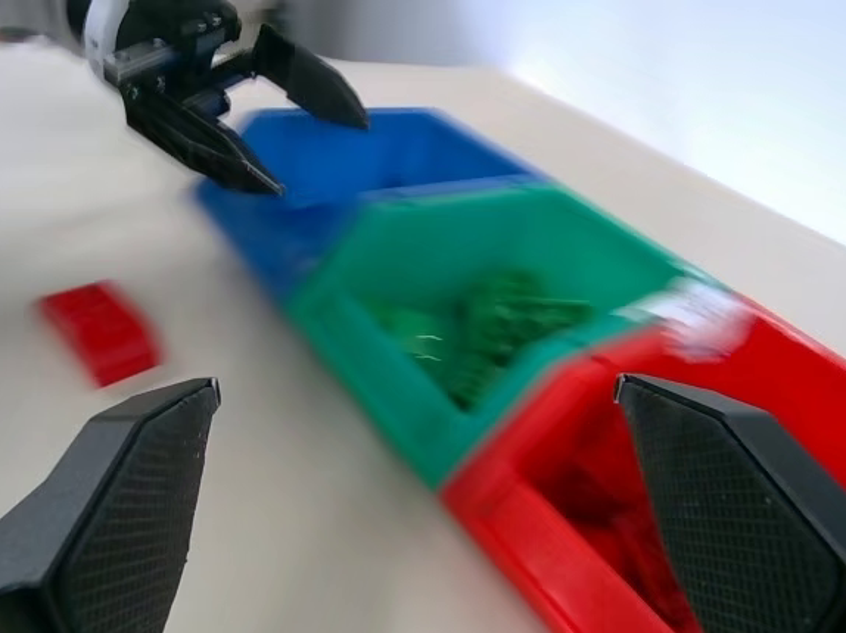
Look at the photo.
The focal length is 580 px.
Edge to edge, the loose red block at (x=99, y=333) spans 1.3 inches.
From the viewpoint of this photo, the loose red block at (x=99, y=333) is 10.1 inches away.
